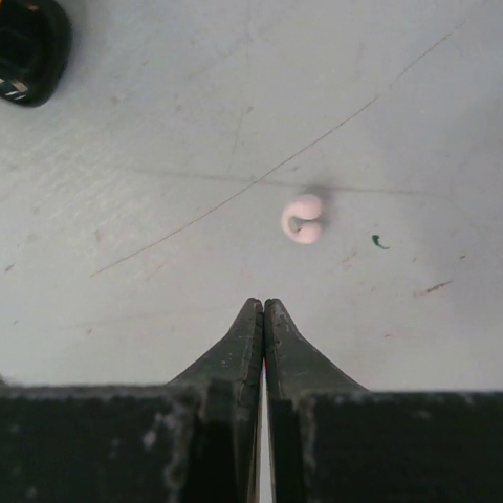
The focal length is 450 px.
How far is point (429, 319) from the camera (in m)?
0.278
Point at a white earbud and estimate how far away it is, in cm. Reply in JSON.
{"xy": [305, 206], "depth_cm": 25.2}
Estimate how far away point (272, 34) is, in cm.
22.1
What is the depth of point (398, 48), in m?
0.224
